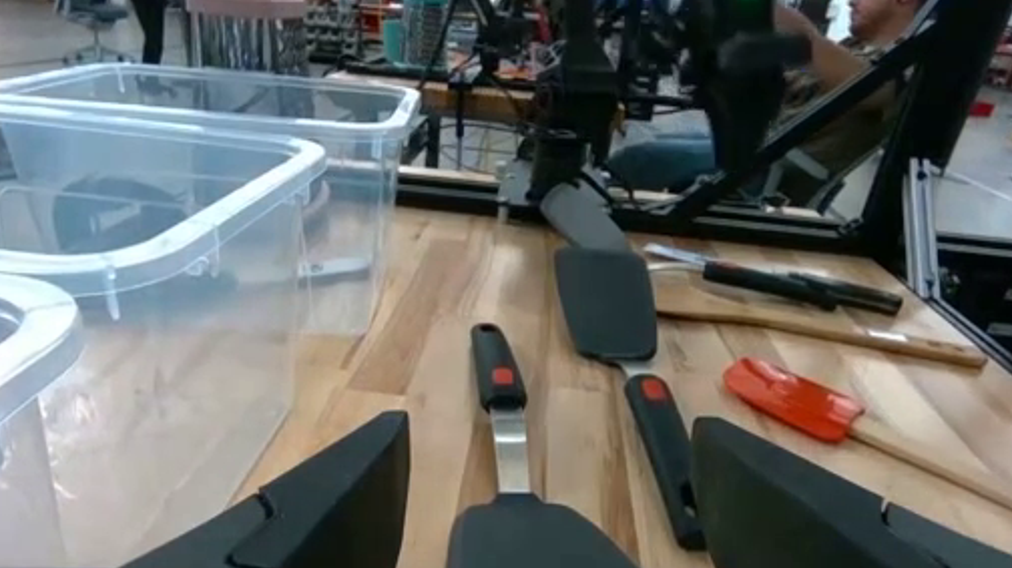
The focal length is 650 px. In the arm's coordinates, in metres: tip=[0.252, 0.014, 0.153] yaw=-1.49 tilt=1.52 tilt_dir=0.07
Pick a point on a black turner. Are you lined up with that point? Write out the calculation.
Black turner: at (555, 566)
Spot straight below the gripper: below the image
Offset right in the image ≈ 0.021 m
Offset up in the image ≈ 0.108 m
Image right, in the arm's axes = (cos(yaw), sin(yaw)) = (cos(-1.49), sin(-1.49)) = (0.081, -0.997)
Image up, in the arm's axes = (-sin(yaw), cos(yaw)) = (0.997, 0.081)
Move = offset right × image right + offset up × image up = 0.021 × (0.081, -0.997) + 0.108 × (0.997, 0.081) = (0.109, -0.012) m
Target = tip + move = (0.252, 0.014) + (0.109, -0.012) = (0.361, 0.002) m
Distance to move = √(0.109² + (-0.012)²) = 0.110 m
Lined up (within 0.02 m)? 0.110 ≥ 0.02, so no
